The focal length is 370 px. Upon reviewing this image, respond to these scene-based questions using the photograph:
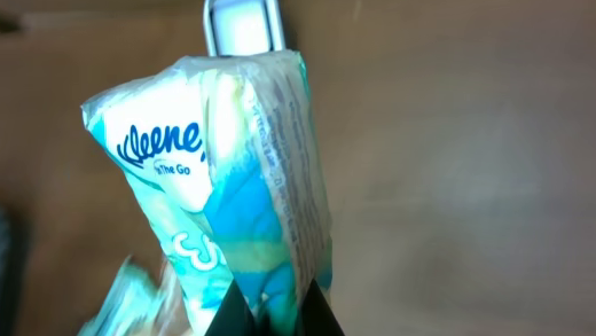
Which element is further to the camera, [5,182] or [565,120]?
[5,182]

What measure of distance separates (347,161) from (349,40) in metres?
0.143

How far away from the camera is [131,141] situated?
80mm

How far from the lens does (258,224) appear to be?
2.91 inches

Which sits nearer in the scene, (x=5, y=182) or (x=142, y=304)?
(x=142, y=304)

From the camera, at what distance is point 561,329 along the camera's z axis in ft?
1.075

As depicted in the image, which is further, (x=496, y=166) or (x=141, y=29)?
(x=141, y=29)

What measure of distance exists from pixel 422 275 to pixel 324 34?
292mm

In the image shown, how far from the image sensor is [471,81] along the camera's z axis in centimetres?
38.2

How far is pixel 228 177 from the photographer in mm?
71

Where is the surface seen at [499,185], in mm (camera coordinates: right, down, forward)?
(192, 16, 360)

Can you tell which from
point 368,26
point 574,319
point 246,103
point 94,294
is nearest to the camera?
point 246,103

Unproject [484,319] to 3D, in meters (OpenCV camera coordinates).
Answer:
(0.171, 0.139, 0.348)

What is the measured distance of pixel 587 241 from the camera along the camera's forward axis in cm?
33.0

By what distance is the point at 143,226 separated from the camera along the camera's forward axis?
499 millimetres

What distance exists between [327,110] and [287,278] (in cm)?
36.6

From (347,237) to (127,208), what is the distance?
313mm

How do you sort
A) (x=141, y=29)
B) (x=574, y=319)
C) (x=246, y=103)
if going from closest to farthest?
(x=246, y=103), (x=574, y=319), (x=141, y=29)

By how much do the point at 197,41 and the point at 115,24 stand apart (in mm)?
174

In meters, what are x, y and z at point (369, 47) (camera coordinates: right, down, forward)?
(0.082, -0.138, 0.425)

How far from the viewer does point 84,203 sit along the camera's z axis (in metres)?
0.544

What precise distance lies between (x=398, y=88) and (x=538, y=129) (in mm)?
138

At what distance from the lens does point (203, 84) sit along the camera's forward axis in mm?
71
